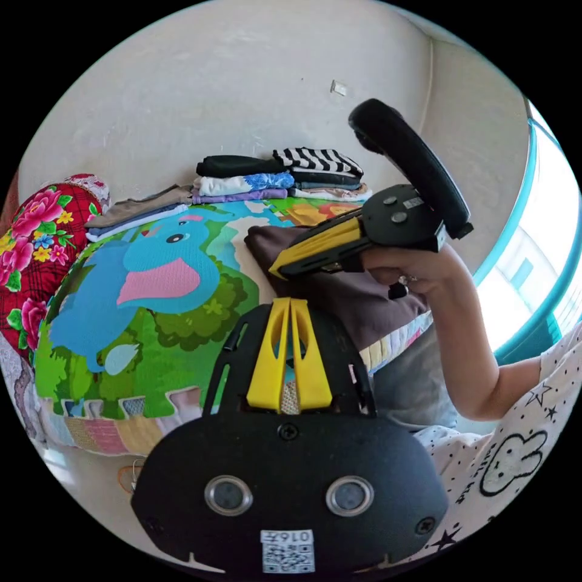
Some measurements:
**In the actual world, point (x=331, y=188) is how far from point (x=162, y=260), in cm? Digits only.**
80.0

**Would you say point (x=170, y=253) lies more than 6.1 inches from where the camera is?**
yes

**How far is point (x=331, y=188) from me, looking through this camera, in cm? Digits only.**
74.8

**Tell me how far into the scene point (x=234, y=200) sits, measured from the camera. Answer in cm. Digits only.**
61.4

